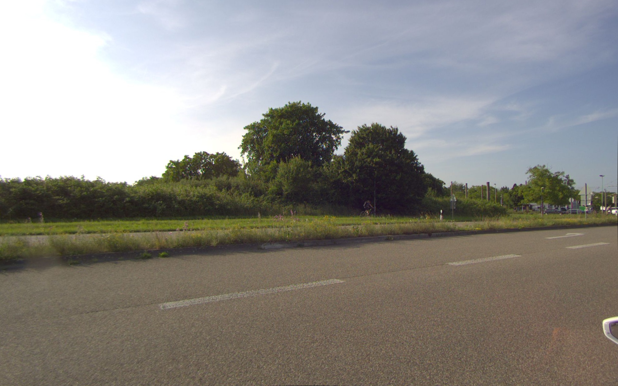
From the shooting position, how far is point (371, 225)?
38.1ft

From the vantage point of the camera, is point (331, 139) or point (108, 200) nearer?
point (108, 200)

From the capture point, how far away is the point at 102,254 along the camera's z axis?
7036 millimetres

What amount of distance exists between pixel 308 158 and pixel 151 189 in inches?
888

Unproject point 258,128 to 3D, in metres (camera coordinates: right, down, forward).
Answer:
(-8.28, -10.06, 49.55)

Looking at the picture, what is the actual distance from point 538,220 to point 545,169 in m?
52.3

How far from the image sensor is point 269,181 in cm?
3614

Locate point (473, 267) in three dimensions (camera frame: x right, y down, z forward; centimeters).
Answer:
(338, 145, 661)

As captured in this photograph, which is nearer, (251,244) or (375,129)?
(251,244)

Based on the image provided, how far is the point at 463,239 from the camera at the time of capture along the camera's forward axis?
11.1m

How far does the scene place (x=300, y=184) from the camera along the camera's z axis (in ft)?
118

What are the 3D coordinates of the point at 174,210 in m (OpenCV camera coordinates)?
(-10.90, 1.20, 25.23)

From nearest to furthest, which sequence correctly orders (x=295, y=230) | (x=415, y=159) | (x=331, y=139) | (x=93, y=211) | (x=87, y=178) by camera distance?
1. (x=295, y=230)
2. (x=93, y=211)
3. (x=87, y=178)
4. (x=415, y=159)
5. (x=331, y=139)

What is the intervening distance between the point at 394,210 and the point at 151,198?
26.3 m

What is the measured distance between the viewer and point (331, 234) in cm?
1030

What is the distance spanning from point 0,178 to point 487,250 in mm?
29068

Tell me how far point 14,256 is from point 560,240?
15.4m

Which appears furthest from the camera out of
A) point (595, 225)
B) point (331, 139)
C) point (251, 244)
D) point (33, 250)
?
point (331, 139)

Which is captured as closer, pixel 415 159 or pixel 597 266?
pixel 597 266

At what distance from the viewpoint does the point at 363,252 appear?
8.27 meters

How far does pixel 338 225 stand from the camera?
10882mm

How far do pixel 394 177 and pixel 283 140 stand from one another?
17.2m

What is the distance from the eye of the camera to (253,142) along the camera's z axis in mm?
47442
